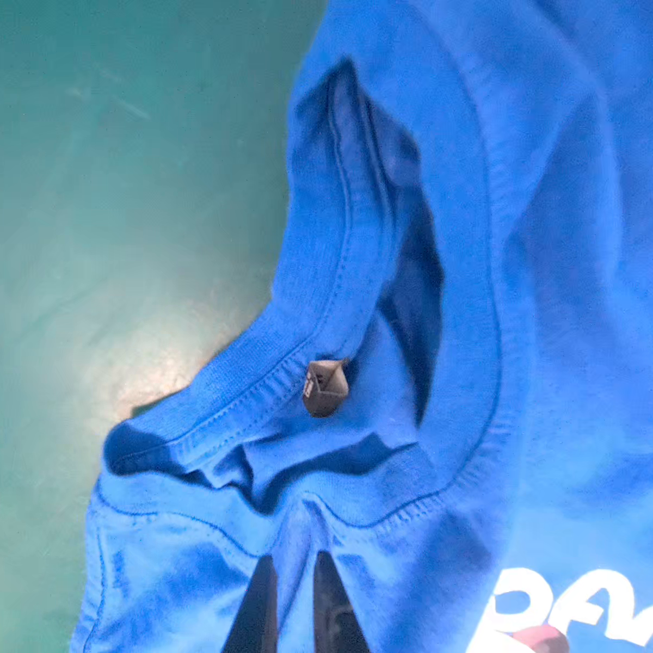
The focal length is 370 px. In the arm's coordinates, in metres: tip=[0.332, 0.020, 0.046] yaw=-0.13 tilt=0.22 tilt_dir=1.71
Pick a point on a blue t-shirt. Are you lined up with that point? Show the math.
Blue t-shirt: pixel (552, 262)
Spot straight below the gripper: (296, 491)
Error right in the image ≈ 0.065 m
Error up in the image ≈ 0.066 m
Image right, in the arm's axes = (cos(yaw), sin(yaw)) = (cos(-0.13), sin(-0.13)) = (0.992, -0.130)
Image up, in the arm's axes = (-sin(yaw), cos(yaw)) = (0.130, 0.992)
Move = error right * image right + error up * image up = 0.065 * (0.992, -0.130) + 0.066 * (0.130, 0.992) = (0.073, 0.057) m
New position = tip + move = (0.332, 0.020) + (0.073, 0.057) = (0.405, 0.077) m
Distance to move = sqrt(0.073^2 + 0.057^2) = 0.093 m
Lined up (within 0.02 m)? 0.093 >= 0.02, so no
